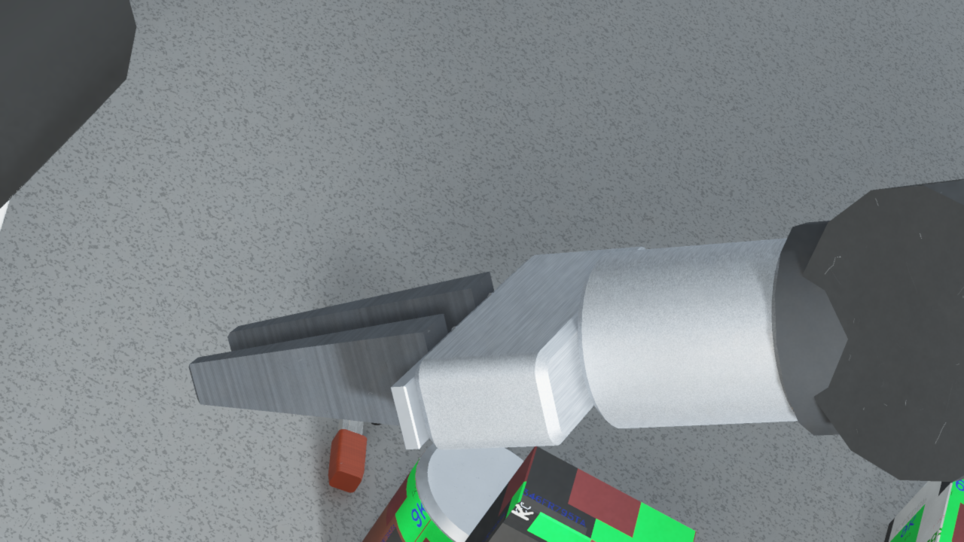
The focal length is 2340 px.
<question>How far does the camera sit from the plug near 347,456? Tell me briefly.</question>
<answer>Somewhere near 1.23 m.</answer>
<question>Is the camera more than 0.6 m away from the point at 460,466?</question>
<answer>yep</answer>
<question>how far away is the point at 83,363 from the camera in this shot
Tell me briefly.</question>
<answer>Roughly 1.21 m.</answer>
<question>Let me know the depth of the point at 472,126. Answer in a sentence.</question>
<answer>Its depth is about 1.50 m.</answer>
